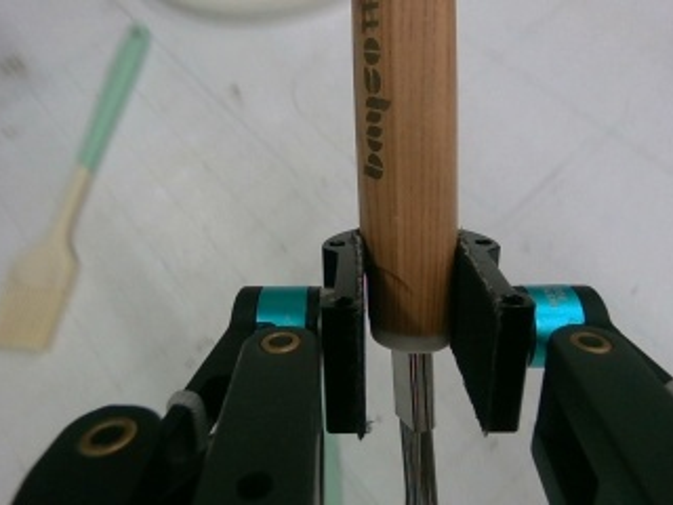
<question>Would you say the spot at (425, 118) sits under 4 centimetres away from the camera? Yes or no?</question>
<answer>no</answer>
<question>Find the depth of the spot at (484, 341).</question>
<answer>8 centimetres</answer>
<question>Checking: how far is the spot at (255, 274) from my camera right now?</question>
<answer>21 centimetres</answer>
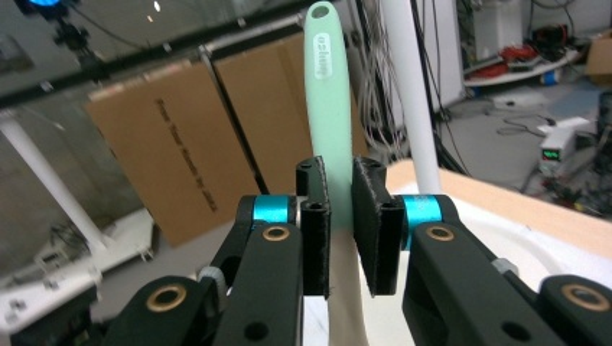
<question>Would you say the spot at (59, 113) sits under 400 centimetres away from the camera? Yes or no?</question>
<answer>yes</answer>
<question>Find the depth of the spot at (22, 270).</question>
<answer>226 centimetres</answer>
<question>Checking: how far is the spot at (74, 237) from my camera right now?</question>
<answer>205 centimetres</answer>
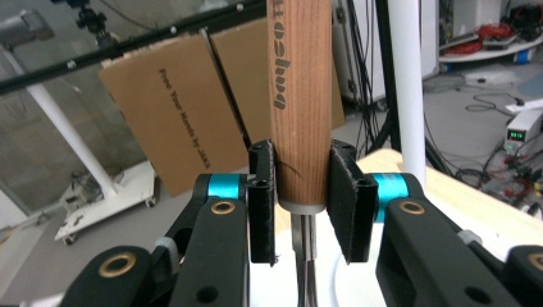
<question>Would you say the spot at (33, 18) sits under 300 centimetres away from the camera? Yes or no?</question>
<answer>yes</answer>
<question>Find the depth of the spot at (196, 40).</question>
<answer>163 centimetres</answer>
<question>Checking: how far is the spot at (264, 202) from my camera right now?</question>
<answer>8 centimetres</answer>
